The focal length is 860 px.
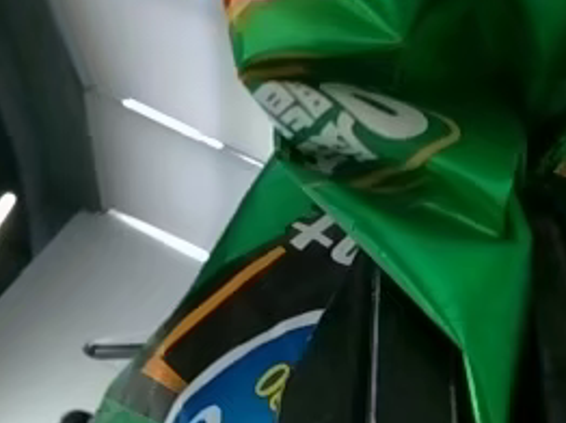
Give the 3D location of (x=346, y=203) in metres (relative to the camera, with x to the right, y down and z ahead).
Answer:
(0.005, -0.001, 0.069)

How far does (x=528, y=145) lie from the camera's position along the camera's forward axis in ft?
0.251

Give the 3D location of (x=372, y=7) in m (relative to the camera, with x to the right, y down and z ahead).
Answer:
(0.007, -0.017, 0.068)

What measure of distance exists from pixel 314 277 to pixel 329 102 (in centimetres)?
4.1

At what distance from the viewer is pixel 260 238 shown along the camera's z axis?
0.403 feet

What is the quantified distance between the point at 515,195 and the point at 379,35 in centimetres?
1.7

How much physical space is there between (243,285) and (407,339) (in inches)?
2.25

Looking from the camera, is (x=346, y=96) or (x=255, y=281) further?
(x=255, y=281)

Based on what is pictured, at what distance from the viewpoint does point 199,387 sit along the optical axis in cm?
12.0

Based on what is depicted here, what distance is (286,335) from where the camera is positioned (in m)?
0.112

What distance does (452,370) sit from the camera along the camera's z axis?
0.212ft

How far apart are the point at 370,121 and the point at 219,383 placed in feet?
0.193

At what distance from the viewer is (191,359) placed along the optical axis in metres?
0.124

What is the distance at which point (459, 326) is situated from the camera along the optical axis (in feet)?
0.207

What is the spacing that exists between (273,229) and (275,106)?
0.149ft

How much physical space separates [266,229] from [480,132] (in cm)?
5.7

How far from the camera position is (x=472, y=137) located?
68mm

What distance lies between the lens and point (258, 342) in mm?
115

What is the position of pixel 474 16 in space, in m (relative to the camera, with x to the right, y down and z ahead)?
(0.016, -0.016, 0.069)
